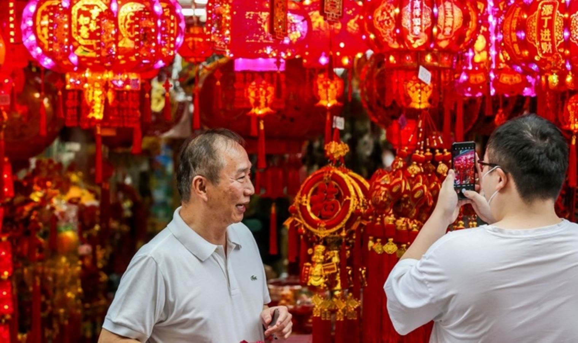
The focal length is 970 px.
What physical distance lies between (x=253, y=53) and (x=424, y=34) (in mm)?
803

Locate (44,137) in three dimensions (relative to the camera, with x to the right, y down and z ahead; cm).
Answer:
(-132, -18, 523)

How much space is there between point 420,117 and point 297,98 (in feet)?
4.20

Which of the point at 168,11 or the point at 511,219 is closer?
the point at 511,219

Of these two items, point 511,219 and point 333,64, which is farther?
point 333,64

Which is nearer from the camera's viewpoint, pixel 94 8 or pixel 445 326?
pixel 445 326

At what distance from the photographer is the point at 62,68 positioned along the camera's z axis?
416 centimetres

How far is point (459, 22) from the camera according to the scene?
3.69 meters

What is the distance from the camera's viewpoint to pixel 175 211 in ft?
8.44

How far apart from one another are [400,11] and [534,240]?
1668 millimetres

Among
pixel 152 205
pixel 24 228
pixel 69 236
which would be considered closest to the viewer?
pixel 24 228

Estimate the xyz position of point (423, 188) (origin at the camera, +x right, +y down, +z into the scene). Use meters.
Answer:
(0.50, 0.06, 3.61)

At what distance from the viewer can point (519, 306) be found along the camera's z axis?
2.19 m

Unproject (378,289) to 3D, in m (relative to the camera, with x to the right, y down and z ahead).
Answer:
(0.34, 0.45, 3.69)

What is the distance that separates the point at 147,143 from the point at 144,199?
1122 mm

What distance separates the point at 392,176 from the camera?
3711 mm

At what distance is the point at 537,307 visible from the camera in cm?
219

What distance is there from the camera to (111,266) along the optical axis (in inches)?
313

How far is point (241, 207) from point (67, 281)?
4.15 metres

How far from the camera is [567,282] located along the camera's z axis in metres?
2.21

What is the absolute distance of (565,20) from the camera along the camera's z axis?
3457 millimetres

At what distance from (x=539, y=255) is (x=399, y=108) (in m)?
2.33

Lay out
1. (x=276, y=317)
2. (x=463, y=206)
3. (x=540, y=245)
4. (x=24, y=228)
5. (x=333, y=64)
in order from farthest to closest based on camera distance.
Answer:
(x=24, y=228), (x=333, y=64), (x=463, y=206), (x=276, y=317), (x=540, y=245)
